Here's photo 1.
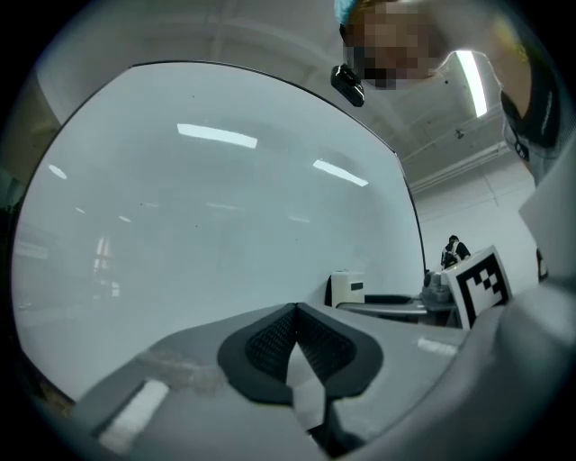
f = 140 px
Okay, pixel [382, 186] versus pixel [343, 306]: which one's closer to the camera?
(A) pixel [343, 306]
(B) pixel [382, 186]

(A) pixel [343, 306]

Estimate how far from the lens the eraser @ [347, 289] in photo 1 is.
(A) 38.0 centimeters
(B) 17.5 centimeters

(B) 17.5 centimeters

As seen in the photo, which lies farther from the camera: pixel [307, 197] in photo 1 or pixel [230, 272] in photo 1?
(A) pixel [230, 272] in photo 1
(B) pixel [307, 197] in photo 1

(B) pixel [307, 197] in photo 1

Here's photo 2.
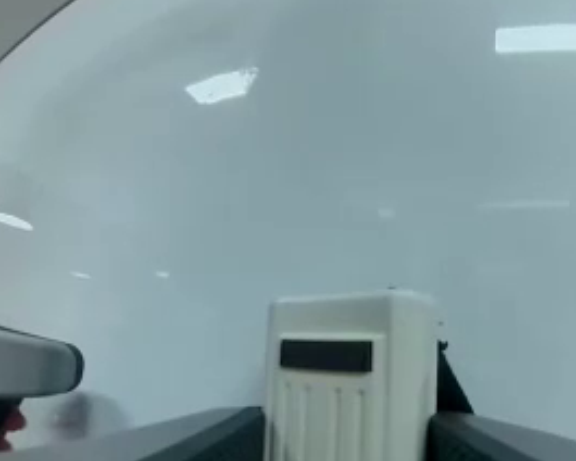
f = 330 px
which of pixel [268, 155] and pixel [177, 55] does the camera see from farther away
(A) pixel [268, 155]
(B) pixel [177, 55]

(B) pixel [177, 55]

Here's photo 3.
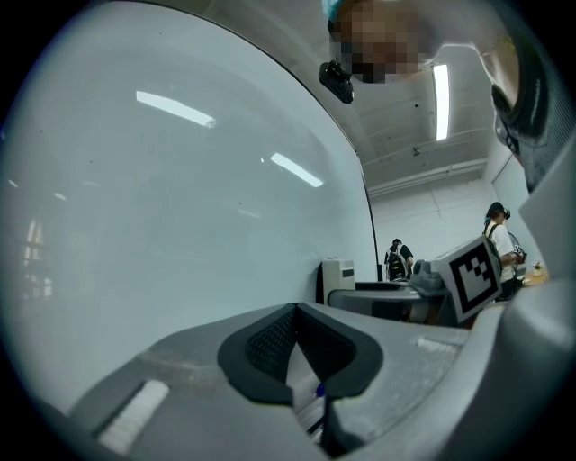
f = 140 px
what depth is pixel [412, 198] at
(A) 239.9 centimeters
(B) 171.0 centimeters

(A) 239.9 centimeters

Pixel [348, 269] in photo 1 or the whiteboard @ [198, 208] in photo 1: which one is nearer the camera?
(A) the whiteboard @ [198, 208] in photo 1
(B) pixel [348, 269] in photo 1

(A) the whiteboard @ [198, 208] in photo 1

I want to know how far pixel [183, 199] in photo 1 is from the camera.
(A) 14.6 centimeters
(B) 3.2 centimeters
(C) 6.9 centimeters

(A) 14.6 centimeters

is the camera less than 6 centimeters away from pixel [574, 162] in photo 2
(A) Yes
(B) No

(B) No

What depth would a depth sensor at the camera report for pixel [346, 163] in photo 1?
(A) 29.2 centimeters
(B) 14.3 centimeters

(A) 29.2 centimeters

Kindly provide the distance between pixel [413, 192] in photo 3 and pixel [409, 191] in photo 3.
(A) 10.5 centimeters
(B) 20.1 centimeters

(A) 10.5 centimeters

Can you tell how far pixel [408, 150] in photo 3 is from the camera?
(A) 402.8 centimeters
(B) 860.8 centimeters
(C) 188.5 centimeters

(C) 188.5 centimeters

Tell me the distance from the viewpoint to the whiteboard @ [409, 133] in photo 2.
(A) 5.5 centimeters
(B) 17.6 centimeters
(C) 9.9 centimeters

(B) 17.6 centimeters

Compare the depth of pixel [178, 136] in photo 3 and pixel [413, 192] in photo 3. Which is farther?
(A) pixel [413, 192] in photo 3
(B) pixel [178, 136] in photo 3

(A) pixel [413, 192] in photo 3

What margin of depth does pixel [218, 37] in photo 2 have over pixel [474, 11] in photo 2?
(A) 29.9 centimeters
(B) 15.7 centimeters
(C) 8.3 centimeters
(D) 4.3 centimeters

(C) 8.3 centimeters

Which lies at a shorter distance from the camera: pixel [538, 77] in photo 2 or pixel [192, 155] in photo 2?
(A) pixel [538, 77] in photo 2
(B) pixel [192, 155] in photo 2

(A) pixel [538, 77] in photo 2

